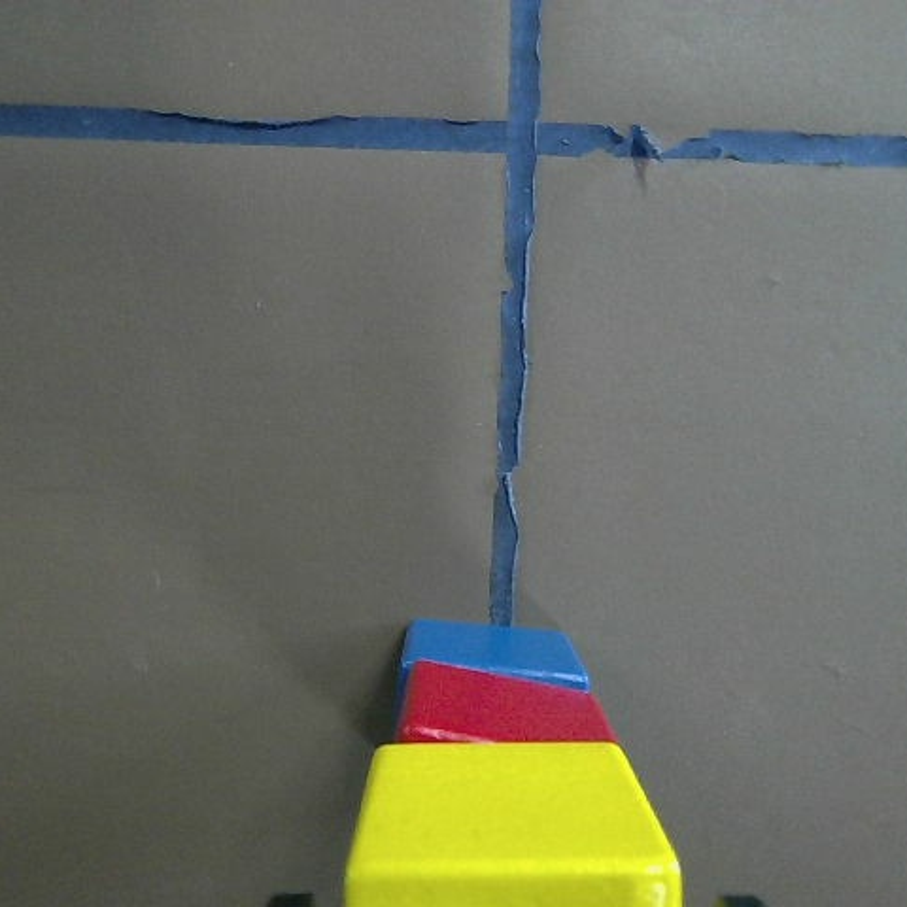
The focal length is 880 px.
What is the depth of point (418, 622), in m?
0.276
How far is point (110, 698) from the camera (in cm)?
28.0
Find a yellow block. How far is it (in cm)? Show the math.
Location: (465, 822)
Edges: (359, 824), (658, 824)
Size in the image = 658 - 359 = 299 px
True size: about 5.1 cm
Distance = focal length * true size / size in the image = 880 * 5.1 / 299 = 15.0 cm
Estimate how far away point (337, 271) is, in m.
0.274
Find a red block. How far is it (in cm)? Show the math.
Location: (454, 703)
Edges: (405, 701), (596, 701)
Size in the image = 596 - 405 = 191 px
True size: about 4.8 cm
Distance = focal length * true size / size in the image = 880 * 4.8 / 191 = 22.1 cm
